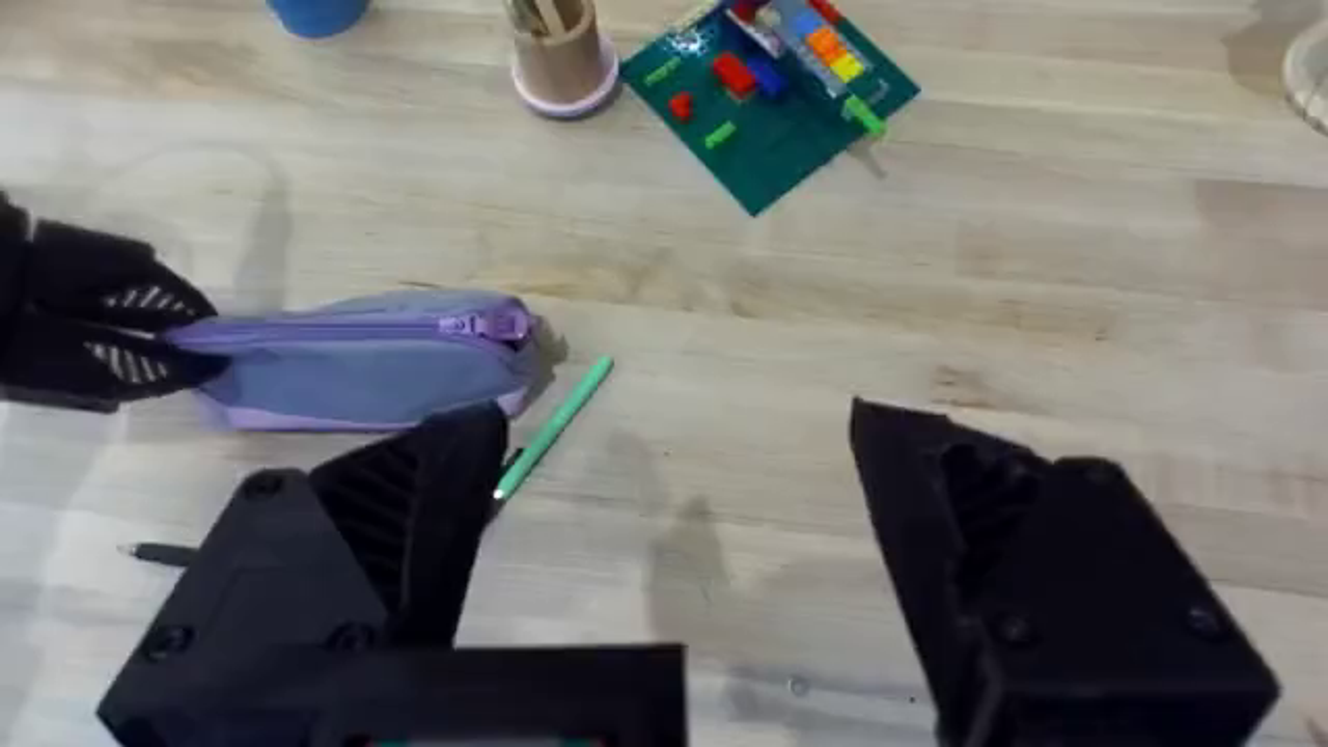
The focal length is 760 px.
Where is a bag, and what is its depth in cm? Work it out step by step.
Location: (376, 362)
Endpoints: (200, 386), (531, 343)
Apparent size = √((531 − 200)² + (386 − 343)²) = 334 px
True size ≈ 20.3 cm
Depth = focal length × true size ÷ apparent size = 760 × 20.3 ÷ 334 = 46.2 cm
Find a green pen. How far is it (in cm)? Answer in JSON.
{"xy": [596, 374], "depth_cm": 49.7}
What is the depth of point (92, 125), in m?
0.583
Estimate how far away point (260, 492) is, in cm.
13.7
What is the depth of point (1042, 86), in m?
0.549
